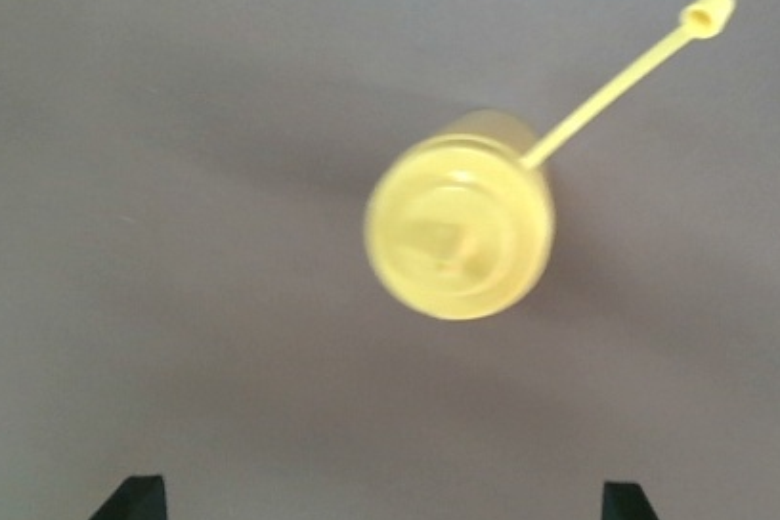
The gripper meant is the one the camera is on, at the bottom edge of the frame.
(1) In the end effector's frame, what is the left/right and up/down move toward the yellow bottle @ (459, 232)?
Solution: Right by 1.8 centimeters, up by 4.9 centimeters.
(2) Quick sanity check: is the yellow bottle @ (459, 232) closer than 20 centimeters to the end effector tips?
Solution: Yes.
